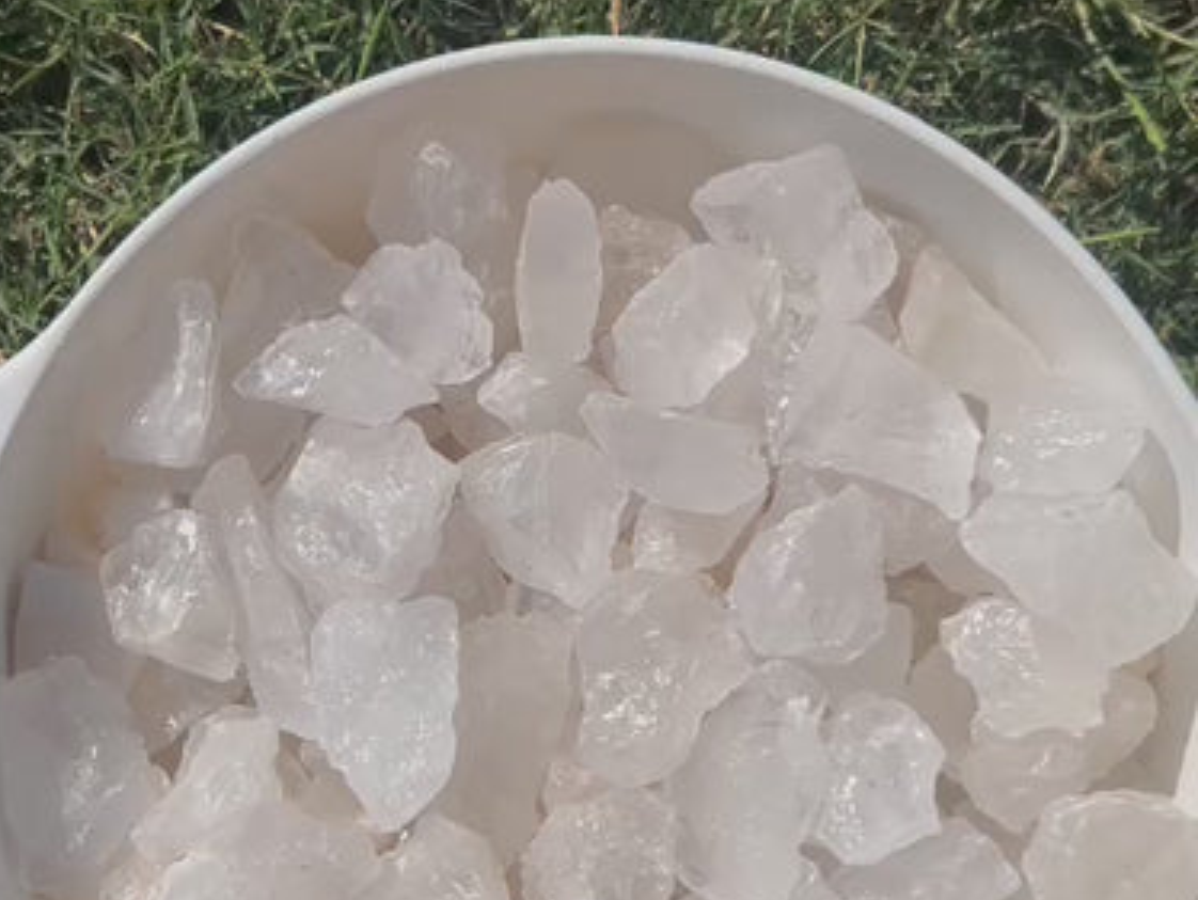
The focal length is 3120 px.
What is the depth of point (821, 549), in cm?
43.1
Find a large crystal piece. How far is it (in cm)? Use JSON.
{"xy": [389, 699], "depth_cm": 43.2}
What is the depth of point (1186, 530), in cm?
43.0
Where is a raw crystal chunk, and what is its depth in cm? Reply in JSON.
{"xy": [261, 597], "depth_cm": 44.6}
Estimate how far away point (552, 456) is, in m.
0.437
